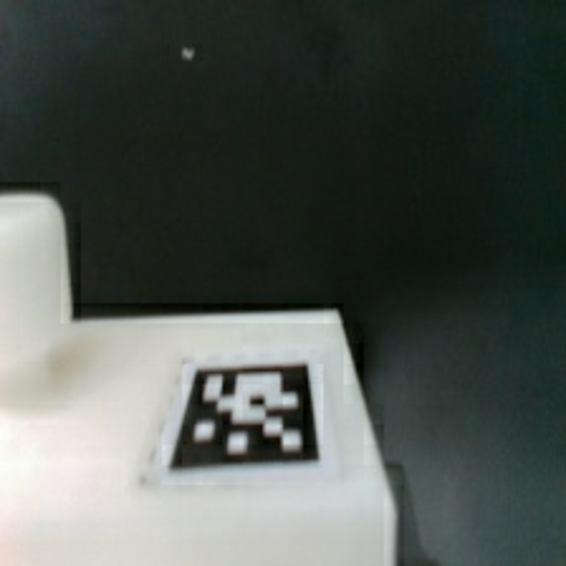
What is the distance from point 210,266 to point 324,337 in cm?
2.7

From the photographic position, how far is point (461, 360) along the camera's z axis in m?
0.094

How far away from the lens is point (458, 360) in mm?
94

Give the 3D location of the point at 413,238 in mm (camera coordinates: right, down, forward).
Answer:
(28, -5, 90)

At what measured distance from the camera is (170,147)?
0.281 feet

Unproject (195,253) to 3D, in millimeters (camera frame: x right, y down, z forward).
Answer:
(-20, -3, 89)

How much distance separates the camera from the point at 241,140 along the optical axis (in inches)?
3.38

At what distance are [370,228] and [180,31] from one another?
0.047 metres

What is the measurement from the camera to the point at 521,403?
3.77 inches

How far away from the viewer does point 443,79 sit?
0.085 m

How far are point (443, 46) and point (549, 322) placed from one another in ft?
0.145

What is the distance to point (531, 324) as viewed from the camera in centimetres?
9.3

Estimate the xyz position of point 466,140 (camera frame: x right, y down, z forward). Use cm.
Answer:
(3.9, -1.7, 8.7)

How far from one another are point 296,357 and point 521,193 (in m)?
0.055

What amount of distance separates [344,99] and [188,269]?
0.040 metres

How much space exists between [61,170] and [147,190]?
0.060ft

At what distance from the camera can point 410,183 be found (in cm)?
8.8

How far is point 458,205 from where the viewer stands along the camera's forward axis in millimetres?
89
